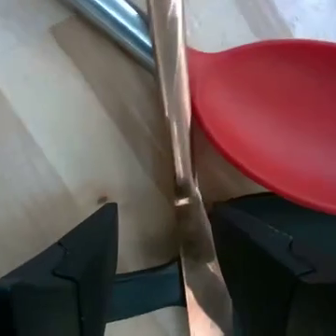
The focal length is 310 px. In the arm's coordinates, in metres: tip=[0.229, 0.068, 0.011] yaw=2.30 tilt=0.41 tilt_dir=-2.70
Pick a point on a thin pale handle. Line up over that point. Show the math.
Thin pale handle: pixel (178, 140)
Where the gripper would land: (159, 209)
Gap right in the image ~ 0.004 m
Gap up in the image ~ 0.029 m
Image right, in the arm's axes = (cos(yaw), sin(yaw)) = (cos(2.30), sin(2.30)) = (-0.666, 0.746)
Image up, in the arm's axes = (-sin(yaw), cos(yaw)) = (-0.746, -0.666)
Move = gap right * image right + gap up * image up = 0.004 * (-0.666, 0.746) + 0.029 * (-0.746, -0.666) = (-0.024, -0.016) m
Goal = tip + move = (0.229, 0.068) + (-0.024, -0.016) = (0.205, 0.052) m
Distance to move = sqrt((-0.024)**2 + (-0.016)**2) = 0.029 m
Lined up before the move (within 0.02 m)? 0.029 >= 0.02, so no
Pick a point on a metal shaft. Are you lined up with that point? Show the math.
Metal shaft: pixel (111, 23)
Where the gripper would land: (159, 209)
Gap right in the image ~ -0.021 m
Gap up in the image ~ 0.080 m
Image right, in the arm's axes = (cos(yaw), sin(yaw)) = (cos(2.30), sin(2.30)) = (-0.666, 0.746)
Image up, in the arm's axes = (-sin(yaw), cos(yaw)) = (-0.746, -0.666)
Move = gap right * image right + gap up * image up = -0.021 * (-0.666, 0.746) + 0.080 * (-0.746, -0.666) = (-0.046, -0.069) m
Goal = tip + move = (0.229, 0.068) + (-0.046, -0.069) = (0.183, -0.001) m
Distance to move = sqrt((-0.046)**2 + (-0.069)**2) = 0.083 m
Lined up (within 0.02 m)? 0.083 >= 0.02, so no
